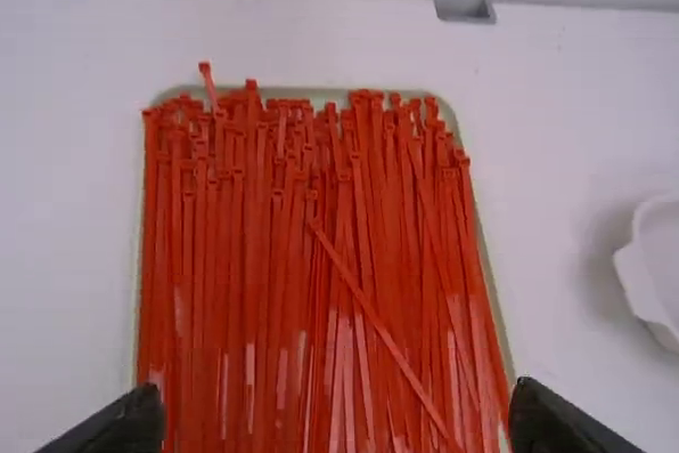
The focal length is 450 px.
How far should I advance the hand so its fingertips are level with the white dish at (663, 264) in centimeters? 26.7
What lateral correction lines the TCP up with the white dish at (663, 264) in centimeters? right 28.6
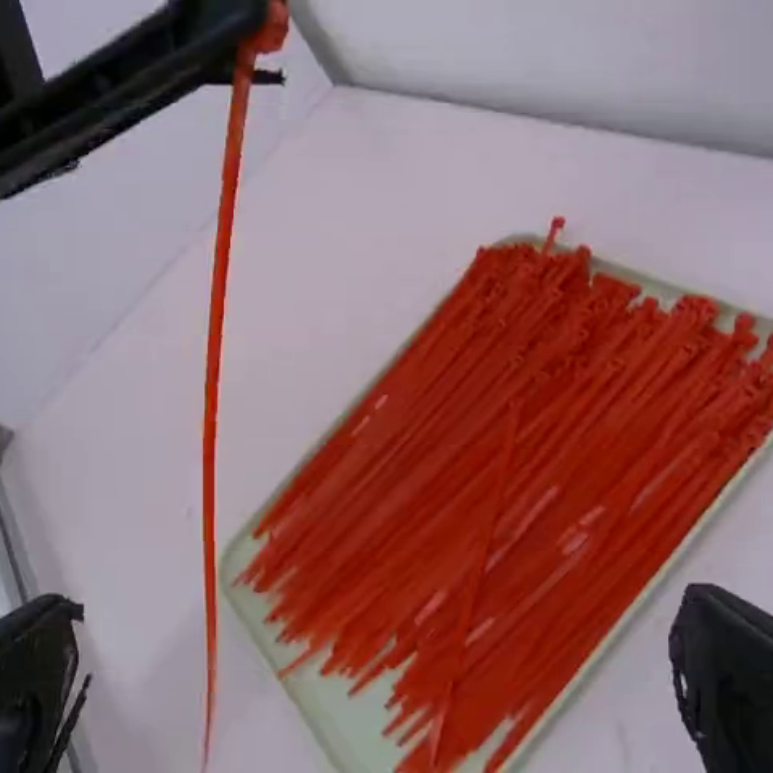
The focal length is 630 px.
How far should I advance the hand so its fingertips are level with the pale green tray at (345, 723) in centimeters? 19.1
What lateral correction lines the TCP up with the pale green tray at (345, 723) in centimeters? left 1.9
